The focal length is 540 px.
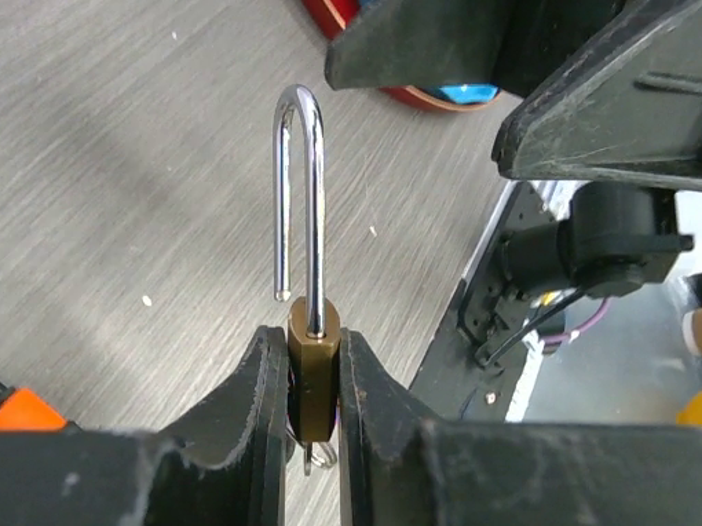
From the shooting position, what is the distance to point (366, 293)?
404 mm

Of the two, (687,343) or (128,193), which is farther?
(687,343)

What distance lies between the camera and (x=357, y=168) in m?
0.425

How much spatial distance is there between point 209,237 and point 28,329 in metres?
0.114

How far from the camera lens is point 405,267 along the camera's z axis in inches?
17.17

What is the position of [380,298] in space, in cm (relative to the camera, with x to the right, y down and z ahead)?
(2.2, 2.7, 41.1)

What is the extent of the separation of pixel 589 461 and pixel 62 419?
0.858ft

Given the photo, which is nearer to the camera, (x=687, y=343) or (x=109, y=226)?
(x=109, y=226)

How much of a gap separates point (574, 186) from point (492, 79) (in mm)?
486

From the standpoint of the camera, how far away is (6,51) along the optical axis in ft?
0.901

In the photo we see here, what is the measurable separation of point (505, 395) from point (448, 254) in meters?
0.134

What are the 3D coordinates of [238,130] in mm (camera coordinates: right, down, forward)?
(-75, -89, 360)

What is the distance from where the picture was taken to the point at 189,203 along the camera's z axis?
1.066 feet

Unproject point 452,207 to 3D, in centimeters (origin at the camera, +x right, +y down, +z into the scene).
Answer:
(9.0, -5.0, 49.1)

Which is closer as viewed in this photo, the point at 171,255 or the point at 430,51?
the point at 430,51

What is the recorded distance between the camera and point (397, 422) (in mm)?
83

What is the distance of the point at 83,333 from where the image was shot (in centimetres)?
27.1

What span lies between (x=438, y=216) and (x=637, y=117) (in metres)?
0.345

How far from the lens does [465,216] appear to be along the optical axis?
1.647 ft

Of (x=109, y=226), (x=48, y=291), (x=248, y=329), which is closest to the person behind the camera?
(x=48, y=291)

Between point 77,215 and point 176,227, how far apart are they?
0.056 meters

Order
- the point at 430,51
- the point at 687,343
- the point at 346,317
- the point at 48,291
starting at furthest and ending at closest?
the point at 687,343
the point at 346,317
the point at 48,291
the point at 430,51

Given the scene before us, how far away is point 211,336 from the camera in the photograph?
0.316 metres
